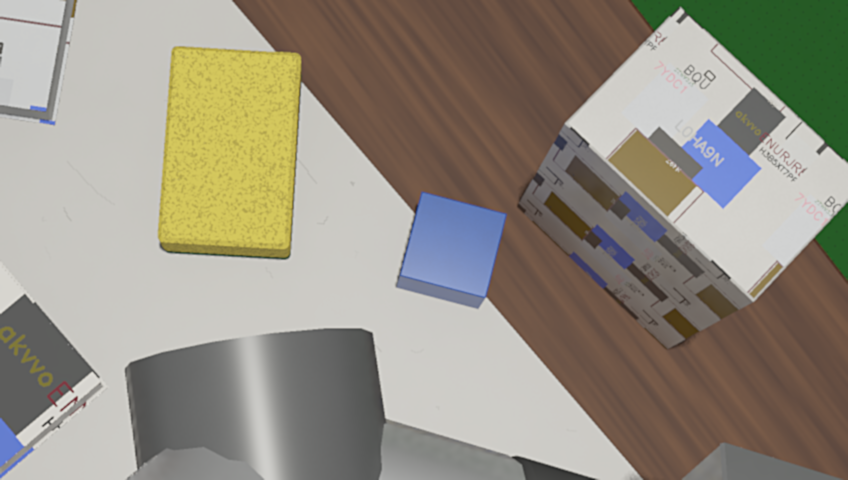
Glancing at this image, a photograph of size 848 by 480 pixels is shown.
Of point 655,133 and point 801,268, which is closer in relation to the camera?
point 655,133

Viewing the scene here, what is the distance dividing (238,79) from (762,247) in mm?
260

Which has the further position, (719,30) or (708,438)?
(719,30)

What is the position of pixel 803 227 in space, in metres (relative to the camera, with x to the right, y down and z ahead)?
(0.140, -0.005, 0.653)

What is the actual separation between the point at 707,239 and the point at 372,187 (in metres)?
0.213

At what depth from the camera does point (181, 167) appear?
30.73 inches

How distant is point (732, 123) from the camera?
65.8 centimetres

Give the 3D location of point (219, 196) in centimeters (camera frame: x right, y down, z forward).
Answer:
(-9.0, -1.9, 77.9)

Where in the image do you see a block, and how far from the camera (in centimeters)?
[451,250], 77.6 centimeters

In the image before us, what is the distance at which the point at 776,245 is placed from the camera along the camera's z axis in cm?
65.1

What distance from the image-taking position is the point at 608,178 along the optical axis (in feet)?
2.190

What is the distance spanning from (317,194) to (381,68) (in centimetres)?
6.7

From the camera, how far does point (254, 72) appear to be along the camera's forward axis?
789 millimetres

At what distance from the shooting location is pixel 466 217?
30.66 inches

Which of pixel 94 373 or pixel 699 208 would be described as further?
pixel 94 373

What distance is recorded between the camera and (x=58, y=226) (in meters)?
0.808

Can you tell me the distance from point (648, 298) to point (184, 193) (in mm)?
208

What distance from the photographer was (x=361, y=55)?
829 mm
